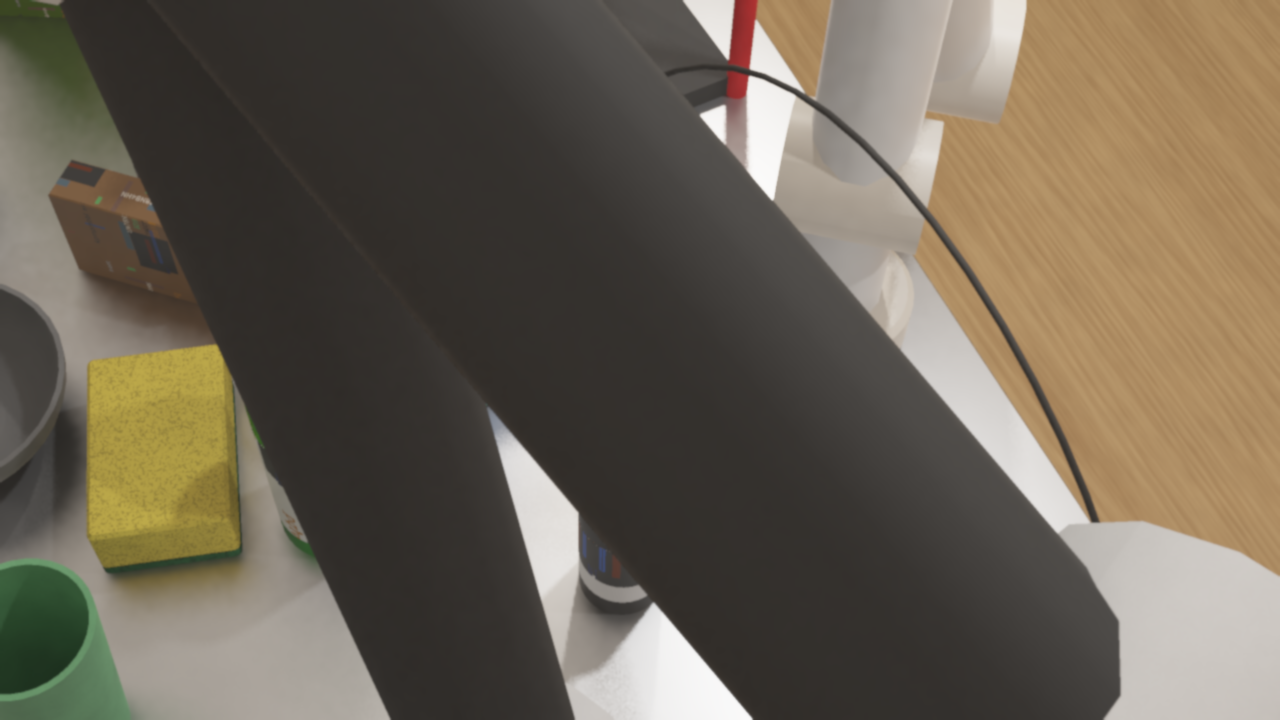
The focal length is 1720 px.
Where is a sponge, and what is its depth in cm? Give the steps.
Pixel: (162, 459)
Edges: (155, 352), (166, 565)
Span in pixels = sqrt((166 - 155)**2 + (565 - 352)**2) = 213 px
True span ~ 11.4 cm
Distance = focal length * true span / span in pixels = 1720 * 11.4 / 213 = 92.1 cm
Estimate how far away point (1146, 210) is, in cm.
203.9
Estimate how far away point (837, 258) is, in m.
0.894
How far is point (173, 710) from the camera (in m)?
0.848
